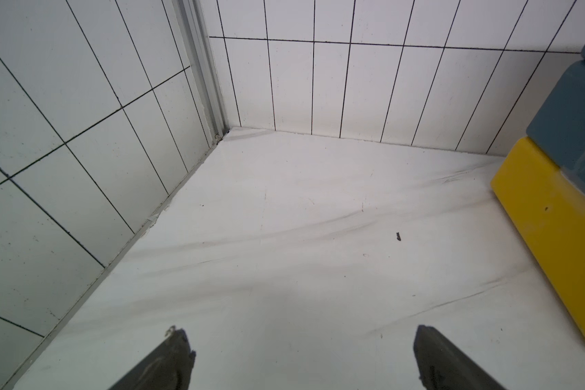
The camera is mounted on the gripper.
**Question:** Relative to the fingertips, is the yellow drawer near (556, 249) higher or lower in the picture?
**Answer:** higher

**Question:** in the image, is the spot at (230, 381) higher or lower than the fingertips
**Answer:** lower

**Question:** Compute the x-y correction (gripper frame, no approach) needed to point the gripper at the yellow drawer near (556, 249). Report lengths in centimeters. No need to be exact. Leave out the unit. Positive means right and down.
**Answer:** (25, 5)

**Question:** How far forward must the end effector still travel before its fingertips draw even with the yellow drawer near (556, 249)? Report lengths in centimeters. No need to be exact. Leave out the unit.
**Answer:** 12

